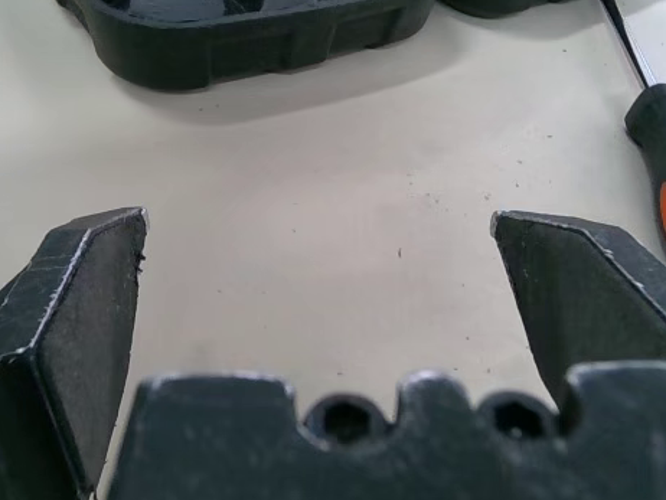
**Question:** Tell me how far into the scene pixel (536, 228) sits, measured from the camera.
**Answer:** The camera is 9.3 cm from pixel (536, 228).

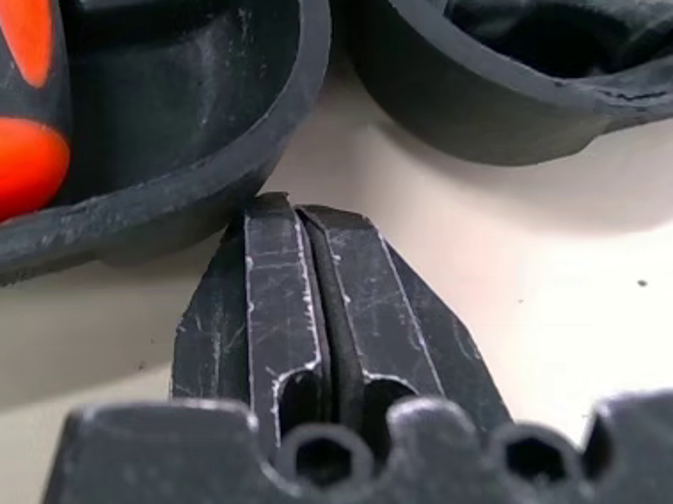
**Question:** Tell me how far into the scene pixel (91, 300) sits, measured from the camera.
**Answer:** The camera is 10.0 cm from pixel (91, 300).

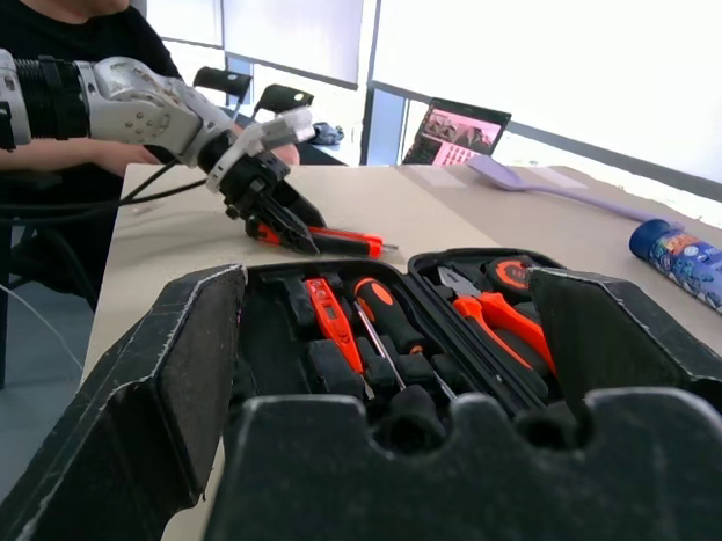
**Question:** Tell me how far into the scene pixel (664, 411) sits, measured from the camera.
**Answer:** The camera is 4.7 cm from pixel (664, 411).

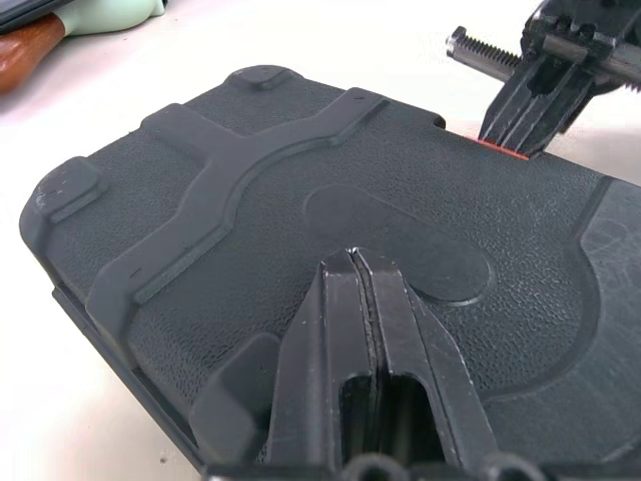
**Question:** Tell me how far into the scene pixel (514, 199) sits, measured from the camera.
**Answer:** The camera is 12.9 cm from pixel (514, 199).

